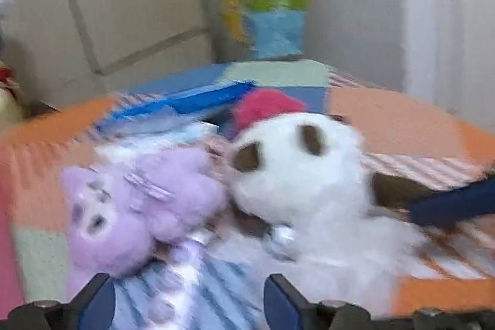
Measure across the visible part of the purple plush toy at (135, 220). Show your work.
Actual size ≈ 9.4 cm
Edges: (68, 232), (225, 204)
Size in pixels = √((225 - 68)² + (232 - 204)²) = 159 px
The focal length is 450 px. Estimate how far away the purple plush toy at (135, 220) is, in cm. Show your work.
Distance from the camera = focal length × actual size / size in pixels = 450 × 9.4 / 159 = 26.6 cm
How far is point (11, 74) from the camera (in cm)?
76.3
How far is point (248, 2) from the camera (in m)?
0.77
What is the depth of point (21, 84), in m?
0.97
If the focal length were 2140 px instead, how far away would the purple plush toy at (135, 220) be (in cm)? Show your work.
Distance from the camera = focal length × actual size / size in pixels = 2140 × 9.4 / 159 = 126.5 cm
